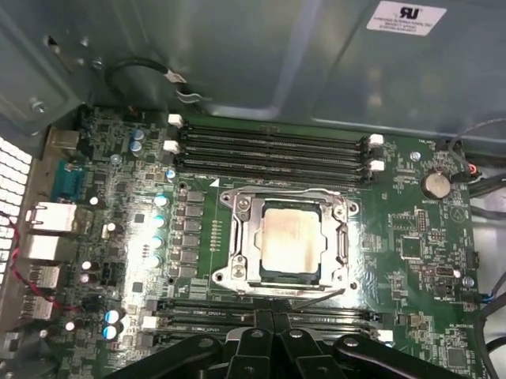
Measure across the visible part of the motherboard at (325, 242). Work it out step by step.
Real size ≈ 29.1 cm
Edges: (77, 243), (473, 242)
Apparent size = sqrt((473 - 77)^2 + (243 - 242)^2) = 396 px
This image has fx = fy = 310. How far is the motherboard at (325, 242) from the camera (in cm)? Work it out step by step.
Distance from the camera = focal length * real size / apparent size = 310 * 29.1 / 396 = 22.8 cm
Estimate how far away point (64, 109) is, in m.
0.179
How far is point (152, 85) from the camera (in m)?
0.209
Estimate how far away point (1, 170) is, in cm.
16.4
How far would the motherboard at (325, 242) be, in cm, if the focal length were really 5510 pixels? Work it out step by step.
Distance from the camera = focal length * real size / apparent size = 5510 * 29.1 / 396 = 404.9 cm
